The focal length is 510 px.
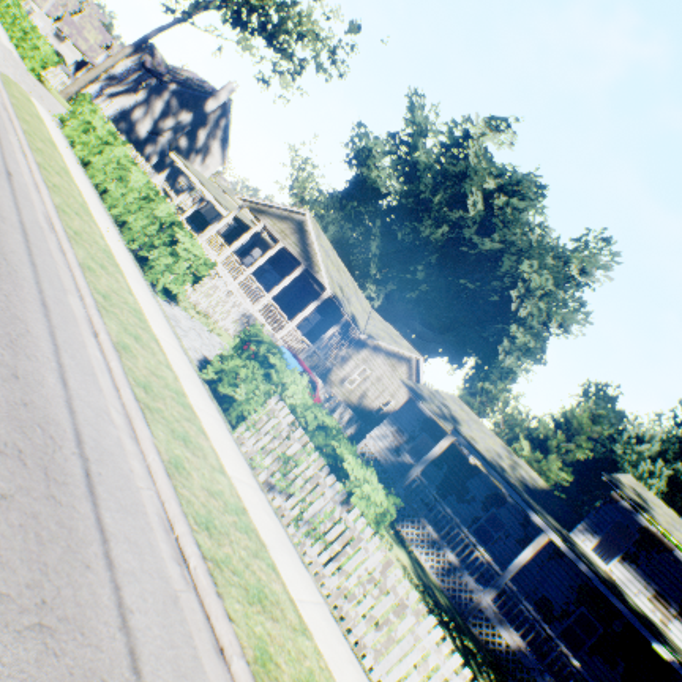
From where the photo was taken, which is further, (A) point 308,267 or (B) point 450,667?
(A) point 308,267

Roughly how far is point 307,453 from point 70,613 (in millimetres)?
5888

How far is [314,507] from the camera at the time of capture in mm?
9297

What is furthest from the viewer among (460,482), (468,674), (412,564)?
(460,482)

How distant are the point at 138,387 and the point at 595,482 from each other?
141 feet

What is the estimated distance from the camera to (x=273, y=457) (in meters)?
10.1

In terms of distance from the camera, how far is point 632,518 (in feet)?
73.8

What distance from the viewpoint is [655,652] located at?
20.4m

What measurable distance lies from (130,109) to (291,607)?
156ft

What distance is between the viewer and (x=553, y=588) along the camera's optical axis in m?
22.6

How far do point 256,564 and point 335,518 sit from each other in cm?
213

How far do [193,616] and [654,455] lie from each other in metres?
44.1

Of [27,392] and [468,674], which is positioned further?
[468,674]

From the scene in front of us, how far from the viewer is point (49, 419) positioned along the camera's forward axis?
5.62 meters

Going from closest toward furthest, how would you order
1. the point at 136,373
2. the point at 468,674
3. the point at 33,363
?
1. the point at 33,363
2. the point at 468,674
3. the point at 136,373

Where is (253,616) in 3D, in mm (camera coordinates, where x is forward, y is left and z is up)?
(6156, 986, -3082)

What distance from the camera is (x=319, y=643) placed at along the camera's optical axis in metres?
7.18

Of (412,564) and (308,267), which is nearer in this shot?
(412,564)

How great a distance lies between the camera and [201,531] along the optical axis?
6521 mm

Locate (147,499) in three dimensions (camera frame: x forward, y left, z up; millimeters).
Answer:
(6221, 2258, -1816)

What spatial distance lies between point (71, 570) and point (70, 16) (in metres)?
76.7

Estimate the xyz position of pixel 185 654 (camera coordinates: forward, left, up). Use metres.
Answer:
(4.91, 1.39, -2.77)

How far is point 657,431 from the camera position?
41666mm
